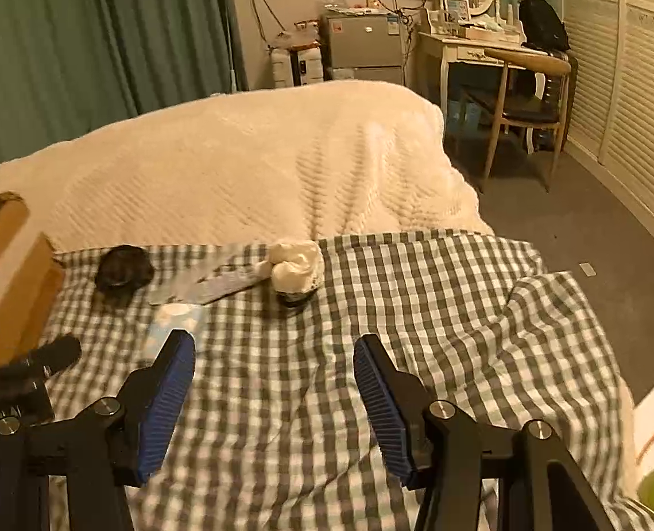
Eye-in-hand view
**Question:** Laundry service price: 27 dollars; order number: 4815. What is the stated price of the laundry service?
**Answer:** The stated price is 27 dollars.

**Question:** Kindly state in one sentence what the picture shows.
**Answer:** The picture shows a robotic gripper above a bed covered with a checked cloth and a cream blanket, in a room with a desk and a chair.

**Question:** Tell me how far into the scene pixel 270,114 sits, measured from the camera.
**Answer:** 0.554 meters

**Question:** how far is the cloth at 420,298 from pixel 522,65 in real life
**Answer:** 1.431 meters

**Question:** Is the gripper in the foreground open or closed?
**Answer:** The gripper is open.

**Question:** How far is pixel 514,194 beyond pixel 339,286 as seen from the camera?
**Answer:** 1.277 meters

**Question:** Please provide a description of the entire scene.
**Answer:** Black gripper jaws extend over a black-and-white checked cloth on which a few small items rest, with a brown box at the left edge. A cream textured blanket lies behind the cloth. In the background are a green curtain, a chair at a white desk, and louvered doors along the right side.

